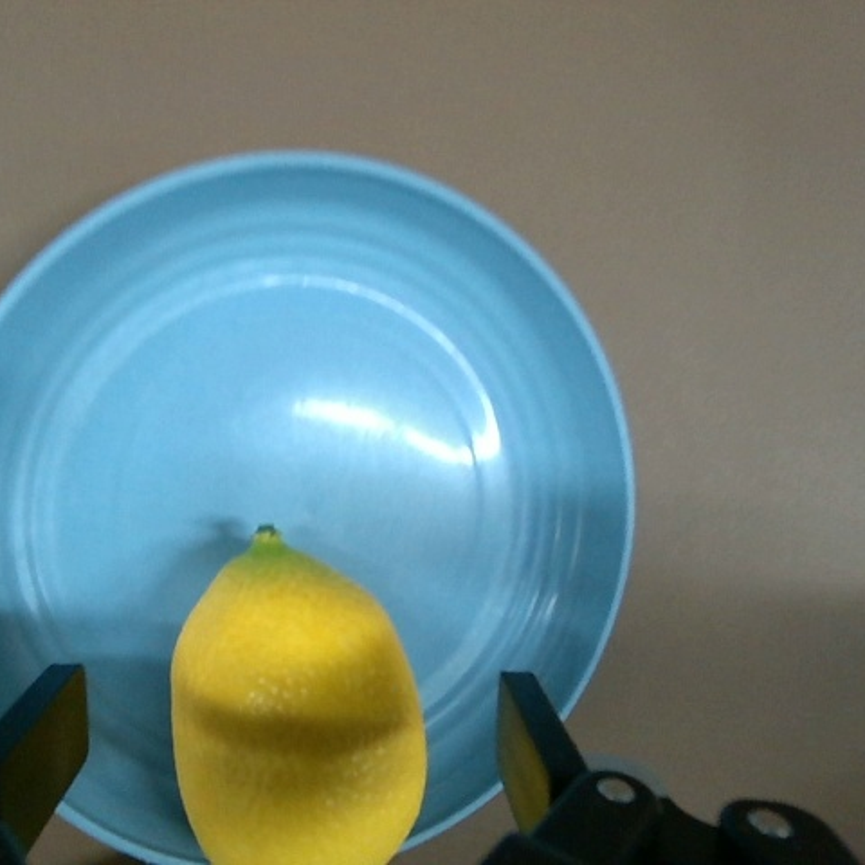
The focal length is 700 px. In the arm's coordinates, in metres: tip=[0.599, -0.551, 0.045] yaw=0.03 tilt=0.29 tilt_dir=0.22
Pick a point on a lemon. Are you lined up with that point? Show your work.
Lemon: at (298, 719)
Where the gripper would land: (293, 704)
Error right in the picture ≈ -0.002 m
Error up in the picture ≈ 0.002 m
Picture right, in the arm's axes = (cos(yaw), sin(yaw)) = (cos(0.03), sin(0.03)) = (1.000, 0.030)
Picture up, in the arm's axes = (-sin(yaw), cos(yaw)) = (-0.030, 1.000)
Move = error right × picture right + error up × picture up = -0.002 × (1.000, 0.030) + 0.002 × (-0.030, 1.000) = (-0.002, 0.002) m
Target = tip + move = (0.599, -0.551) + (-0.002, 0.002) = (0.597, -0.549) m
Distance to move = √((-0.002)² + 0.002²) = 0.003 m
Lined up (within 0.02 m)? 0.003 < 0.02, so yes
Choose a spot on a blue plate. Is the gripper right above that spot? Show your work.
Blue plate: at (309, 343)
Where the gripper would land: (293, 704)
Error right in the picture ≈ 0.016 m
Error up in the picture ≈ 0.090 m
Picture right, in the arm's axes = (cos(yaw), sin(yaw)) = (cos(0.03), sin(0.03)) = (1.000, 0.030)
Picture up, in the arm's axes = (-sin(yaw), cos(yaw)) = (-0.030, 1.000)
Move = error right × picture right + error up × picture up = 0.016 × (1.000, 0.030) + 0.090 × (-0.030, 1.000) = (0.013, 0.090) m
Target = tip + move = (0.599, -0.551) + (0.013, 0.090) = (0.612, -0.461) m
Distance to move = √(0.013² + 0.090²) = 0.091 m
Lined up (within 0.02 m)? 0.091 ≥ 0.02, so no
